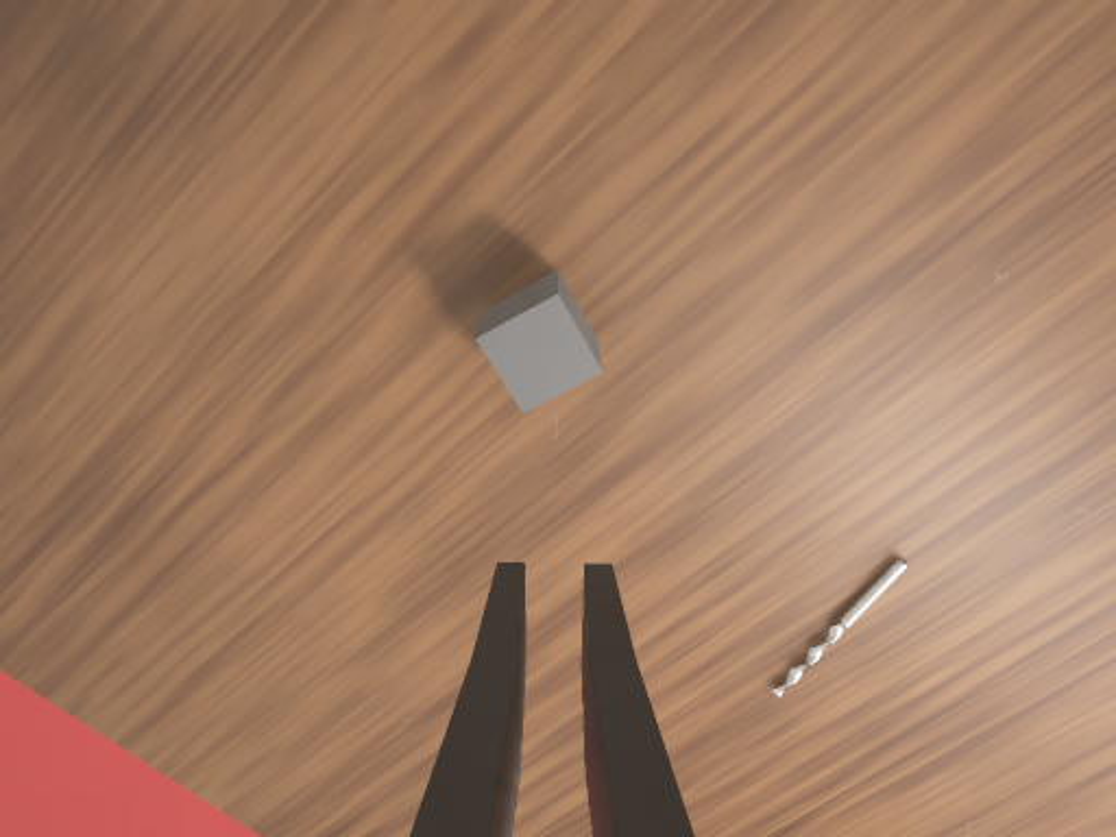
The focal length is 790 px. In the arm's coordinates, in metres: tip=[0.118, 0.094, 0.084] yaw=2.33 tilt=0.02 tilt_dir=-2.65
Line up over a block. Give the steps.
Block: at (539, 343)
Where the gripper would land: (554, 378)
Error right in the picture ~ -0.004 m
Error up in the picture ~ 0.019 m
Picture right, in the arm's axes = (cos(yaw), sin(yaw)) = (cos(2.33), sin(2.33)) = (-0.688, 0.725)
Picture up, in the arm's axes = (-sin(yaw), cos(yaw)) = (-0.725, -0.688)
Move = error right * picture right + error up * picture up = -0.004 * (-0.688, 0.725) + 0.019 * (-0.725, -0.688) = (-0.011, -0.016) m
New position = tip + move = (0.118, 0.094) + (-0.011, -0.016) = (0.107, 0.078) m
Length of the move = sqrt((-0.011)**2 + (-0.016)**2) = 0.019 m
Lined up before the move (within 0.02 m)? 0.019 < 0.02, so yes
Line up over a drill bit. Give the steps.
Drill bit: at (844, 620)
Where the gripper would land: (554, 378)
Error right in the picture ~ 0.096 m
Error up in the picture ~ -0.084 m
Picture right, in the arm's axes = (cos(yaw), sin(yaw)) = (cos(2.33), sin(2.33)) = (-0.688, 0.725)
Picture up, in the arm's axes = (-sin(yaw), cos(yaw)) = (-0.725, -0.688)
Move = error right * picture right + error up * picture up = 0.096 * (-0.688, 0.725) + (-0.084) * (-0.725, -0.688) = (-0.005, 0.127) m
New position = tip + move = (0.118, 0.094) + (-0.005, 0.127) = (0.113, 0.221) m
Length of the move = sqrt((-0.005)**2 + 0.127**2) = 0.127 m
Lined up before the move (within 0.02 m)? 0.127 >= 0.02, so no
